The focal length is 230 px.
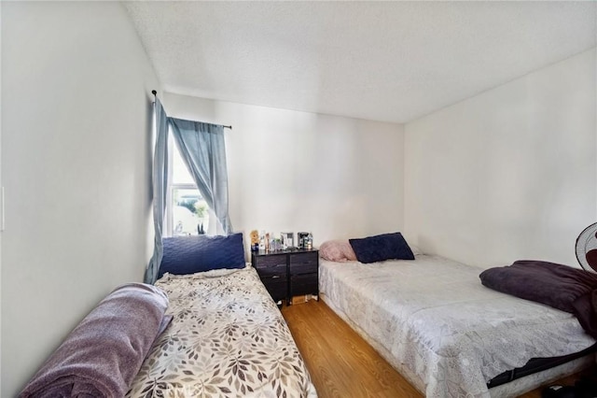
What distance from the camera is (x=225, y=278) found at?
7.52 ft

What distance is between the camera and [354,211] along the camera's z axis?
11.8 feet

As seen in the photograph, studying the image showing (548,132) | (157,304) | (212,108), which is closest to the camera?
(157,304)

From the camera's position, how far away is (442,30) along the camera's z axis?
1711 millimetres

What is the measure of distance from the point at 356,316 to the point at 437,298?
76 cm

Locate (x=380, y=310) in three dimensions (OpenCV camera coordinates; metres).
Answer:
(0.69, 0.94, 1.95)

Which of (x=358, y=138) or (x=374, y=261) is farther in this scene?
(x=358, y=138)

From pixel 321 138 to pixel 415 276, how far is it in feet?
7.07

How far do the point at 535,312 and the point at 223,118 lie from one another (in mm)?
3459

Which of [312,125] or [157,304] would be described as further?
[312,125]

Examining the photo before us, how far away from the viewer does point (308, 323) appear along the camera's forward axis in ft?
8.11

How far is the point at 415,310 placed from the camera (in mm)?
1708

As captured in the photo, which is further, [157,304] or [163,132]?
[163,132]

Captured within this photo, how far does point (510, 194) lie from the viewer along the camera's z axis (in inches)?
96.7

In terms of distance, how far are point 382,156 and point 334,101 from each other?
1.34 meters

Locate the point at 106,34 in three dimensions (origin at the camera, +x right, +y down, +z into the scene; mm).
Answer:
(-1050, -902, 1267)

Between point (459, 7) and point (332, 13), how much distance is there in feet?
2.71

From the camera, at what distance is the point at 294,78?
7.85 ft

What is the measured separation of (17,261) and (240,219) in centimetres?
230

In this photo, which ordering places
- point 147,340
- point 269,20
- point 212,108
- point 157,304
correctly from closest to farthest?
point 147,340 < point 157,304 < point 269,20 < point 212,108

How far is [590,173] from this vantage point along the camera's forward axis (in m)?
1.92

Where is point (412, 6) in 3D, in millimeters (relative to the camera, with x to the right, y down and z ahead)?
(739, -1246, 1495)

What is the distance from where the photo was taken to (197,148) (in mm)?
2703
